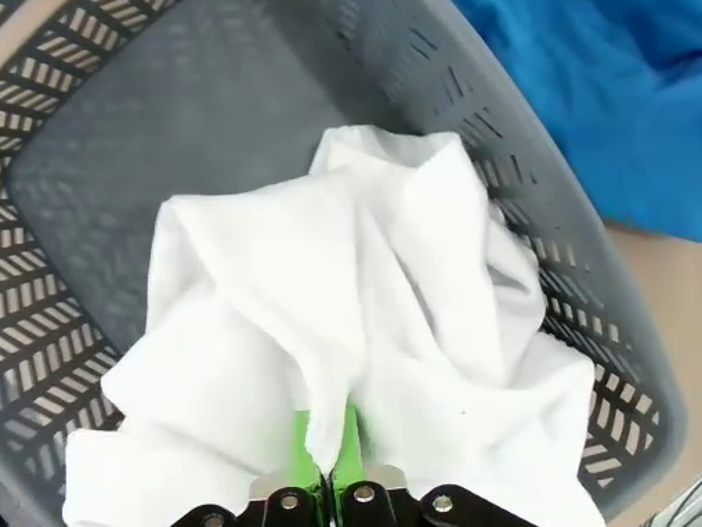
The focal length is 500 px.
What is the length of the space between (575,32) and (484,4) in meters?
0.045

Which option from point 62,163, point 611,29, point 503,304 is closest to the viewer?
point 503,304

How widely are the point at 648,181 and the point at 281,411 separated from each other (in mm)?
198

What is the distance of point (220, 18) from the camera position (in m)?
0.240

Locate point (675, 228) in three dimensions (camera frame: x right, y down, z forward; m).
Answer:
(0.171, -0.020, 0.226)

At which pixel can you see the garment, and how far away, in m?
(353, 288), 0.143 m

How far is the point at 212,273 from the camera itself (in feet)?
0.477

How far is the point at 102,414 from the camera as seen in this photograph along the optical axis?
0.215m

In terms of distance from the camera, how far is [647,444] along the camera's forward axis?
16.1cm

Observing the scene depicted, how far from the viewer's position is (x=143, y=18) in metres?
0.228

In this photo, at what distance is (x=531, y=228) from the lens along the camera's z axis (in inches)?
6.97

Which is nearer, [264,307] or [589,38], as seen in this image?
[264,307]

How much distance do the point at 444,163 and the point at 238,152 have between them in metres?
0.131

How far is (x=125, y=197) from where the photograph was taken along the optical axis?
0.826 feet

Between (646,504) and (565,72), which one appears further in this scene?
(646,504)

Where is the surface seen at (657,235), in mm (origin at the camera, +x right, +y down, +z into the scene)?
(188, -19, 268)

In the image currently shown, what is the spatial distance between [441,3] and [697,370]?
300 mm

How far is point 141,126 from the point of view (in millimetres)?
247

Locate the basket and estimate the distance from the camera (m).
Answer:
[78, 163], 0.248 m
